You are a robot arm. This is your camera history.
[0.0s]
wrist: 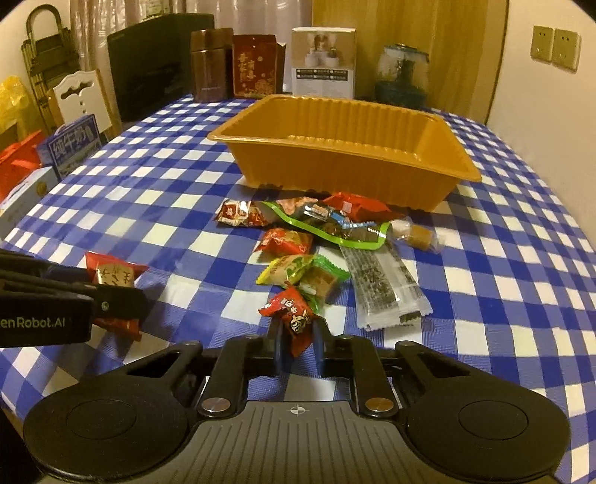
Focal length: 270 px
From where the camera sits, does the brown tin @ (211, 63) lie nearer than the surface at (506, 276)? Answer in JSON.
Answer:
{"result": false}
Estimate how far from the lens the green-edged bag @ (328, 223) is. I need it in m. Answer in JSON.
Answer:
{"result_m": 0.215}
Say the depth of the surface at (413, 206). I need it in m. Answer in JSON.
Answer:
{"result_m": 0.271}
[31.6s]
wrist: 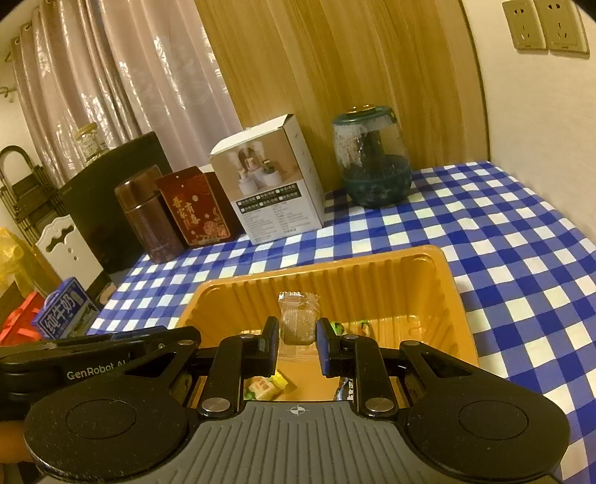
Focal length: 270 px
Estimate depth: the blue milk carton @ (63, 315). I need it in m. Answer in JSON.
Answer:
{"result_m": 0.652}
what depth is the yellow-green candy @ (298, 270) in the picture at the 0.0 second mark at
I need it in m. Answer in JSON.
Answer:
{"result_m": 0.182}
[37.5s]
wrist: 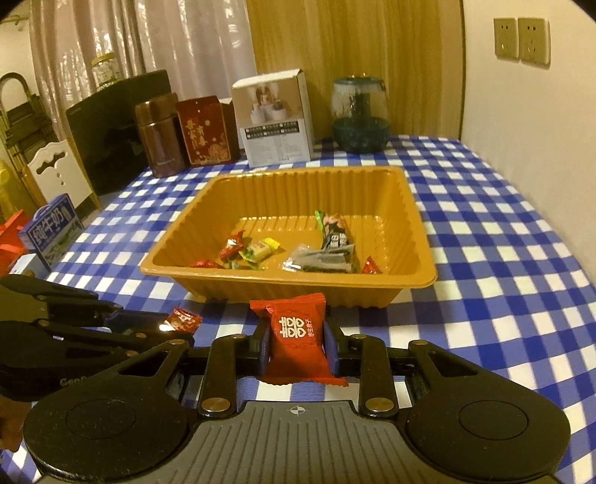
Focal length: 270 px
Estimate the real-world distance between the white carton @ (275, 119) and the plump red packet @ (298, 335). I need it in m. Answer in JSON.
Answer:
{"result_m": 0.474}
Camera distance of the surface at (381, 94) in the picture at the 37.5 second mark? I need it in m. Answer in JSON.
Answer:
{"result_m": 0.464}
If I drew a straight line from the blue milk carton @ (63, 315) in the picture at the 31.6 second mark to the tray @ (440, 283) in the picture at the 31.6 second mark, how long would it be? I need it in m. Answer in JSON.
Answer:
{"result_m": 0.994}
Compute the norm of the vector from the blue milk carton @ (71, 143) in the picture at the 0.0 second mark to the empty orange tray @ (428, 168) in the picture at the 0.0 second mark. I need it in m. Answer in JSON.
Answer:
{"result_m": 0.978}
